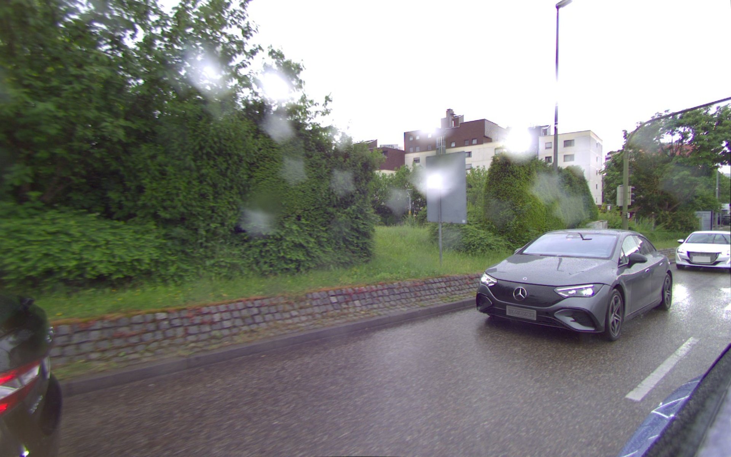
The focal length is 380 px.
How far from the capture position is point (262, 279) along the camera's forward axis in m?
6.62

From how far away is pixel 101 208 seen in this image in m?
6.57

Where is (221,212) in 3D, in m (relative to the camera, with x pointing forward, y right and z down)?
(6.69, -2.47, -0.20)

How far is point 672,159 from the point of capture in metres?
27.8

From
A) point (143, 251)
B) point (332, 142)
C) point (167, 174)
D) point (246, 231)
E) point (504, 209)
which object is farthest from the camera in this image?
point (504, 209)

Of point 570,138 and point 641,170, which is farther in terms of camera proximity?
point 570,138

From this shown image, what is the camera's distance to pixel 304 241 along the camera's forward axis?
24.5 feet

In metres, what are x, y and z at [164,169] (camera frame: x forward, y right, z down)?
(6.02, -3.13, -0.84)

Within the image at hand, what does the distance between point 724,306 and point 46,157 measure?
1199 centimetres

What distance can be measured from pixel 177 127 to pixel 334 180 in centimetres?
324

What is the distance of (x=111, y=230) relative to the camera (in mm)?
5549

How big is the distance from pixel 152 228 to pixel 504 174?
10285 mm

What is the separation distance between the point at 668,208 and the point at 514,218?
25317mm

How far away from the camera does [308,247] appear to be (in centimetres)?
748

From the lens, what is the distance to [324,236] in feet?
26.0

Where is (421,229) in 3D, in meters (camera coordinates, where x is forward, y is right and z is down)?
(14.28, 2.29, 0.17)

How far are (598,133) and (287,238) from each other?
278ft

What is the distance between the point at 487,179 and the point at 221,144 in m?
9.07

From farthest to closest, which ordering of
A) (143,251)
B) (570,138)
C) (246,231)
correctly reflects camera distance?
(570,138) > (246,231) > (143,251)

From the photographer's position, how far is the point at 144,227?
5.95 meters

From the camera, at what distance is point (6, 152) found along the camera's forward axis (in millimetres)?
5626

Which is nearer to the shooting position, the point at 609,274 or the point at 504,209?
the point at 609,274

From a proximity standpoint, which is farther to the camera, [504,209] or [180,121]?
[504,209]
